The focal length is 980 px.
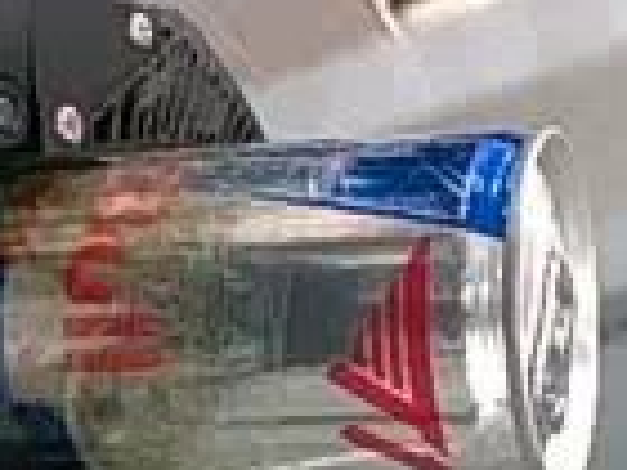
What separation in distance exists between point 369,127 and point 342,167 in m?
0.120

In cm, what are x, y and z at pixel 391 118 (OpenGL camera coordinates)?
(2.0, 2.9, -24.9)

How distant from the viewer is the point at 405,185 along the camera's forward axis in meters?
0.127

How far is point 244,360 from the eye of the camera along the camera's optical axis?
129mm

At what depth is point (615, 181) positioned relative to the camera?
0.236m

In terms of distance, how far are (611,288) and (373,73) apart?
88mm

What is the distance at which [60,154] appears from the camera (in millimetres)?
148

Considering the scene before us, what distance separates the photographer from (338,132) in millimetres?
259

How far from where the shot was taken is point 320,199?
0.132 metres

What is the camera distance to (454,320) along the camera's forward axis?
0.117 meters

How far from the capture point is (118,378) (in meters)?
0.136

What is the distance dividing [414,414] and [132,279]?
1.65 inches

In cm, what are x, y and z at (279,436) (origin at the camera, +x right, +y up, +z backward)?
(-0.4, -2.6, -12.9)

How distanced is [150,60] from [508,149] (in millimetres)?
66

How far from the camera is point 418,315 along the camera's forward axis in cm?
11.9

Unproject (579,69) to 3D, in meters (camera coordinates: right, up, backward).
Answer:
(0.060, 0.038, -0.219)

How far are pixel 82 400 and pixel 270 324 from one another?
0.029 m

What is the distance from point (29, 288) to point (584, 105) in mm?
134
